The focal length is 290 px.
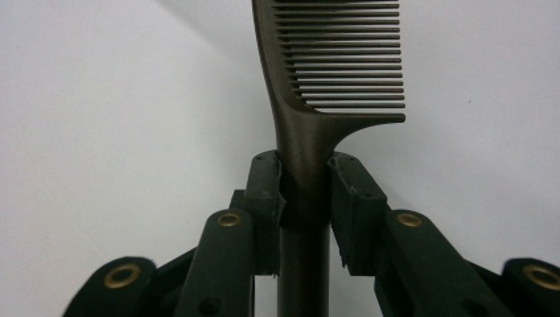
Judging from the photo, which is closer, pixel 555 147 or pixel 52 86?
pixel 555 147

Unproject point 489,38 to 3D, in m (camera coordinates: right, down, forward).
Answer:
(0.130, -0.074, 0.177)

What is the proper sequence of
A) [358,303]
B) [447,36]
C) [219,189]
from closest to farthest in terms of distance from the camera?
[358,303]
[219,189]
[447,36]

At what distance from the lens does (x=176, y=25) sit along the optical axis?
0.193 metres

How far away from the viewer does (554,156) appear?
15.2 centimetres

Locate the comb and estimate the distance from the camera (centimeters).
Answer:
[311,99], 9.1 centimeters

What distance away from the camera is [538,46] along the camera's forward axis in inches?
6.83

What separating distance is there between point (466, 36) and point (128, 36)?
0.220 metres

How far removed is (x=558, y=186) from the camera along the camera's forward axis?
0.147 m

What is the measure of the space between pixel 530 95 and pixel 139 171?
22.7 cm

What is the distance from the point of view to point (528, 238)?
139 mm

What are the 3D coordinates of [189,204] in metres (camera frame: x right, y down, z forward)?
(-0.048, 0.025, 0.153)

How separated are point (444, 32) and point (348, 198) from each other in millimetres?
163

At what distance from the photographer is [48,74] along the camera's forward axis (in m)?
0.186

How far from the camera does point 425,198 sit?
0.148 metres

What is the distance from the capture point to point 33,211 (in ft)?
0.512

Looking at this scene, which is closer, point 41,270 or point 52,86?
point 41,270

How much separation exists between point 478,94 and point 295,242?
147mm
